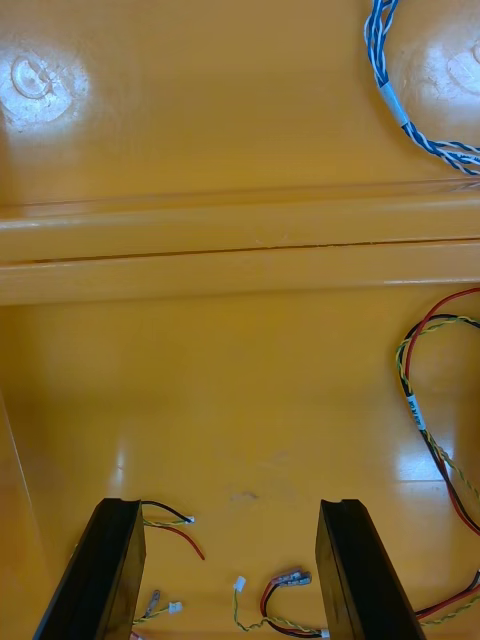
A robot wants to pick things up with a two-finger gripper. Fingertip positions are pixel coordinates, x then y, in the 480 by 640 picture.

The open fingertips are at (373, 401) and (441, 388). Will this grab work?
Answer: Yes

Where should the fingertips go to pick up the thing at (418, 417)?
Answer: [[379, 392], [431, 382]]

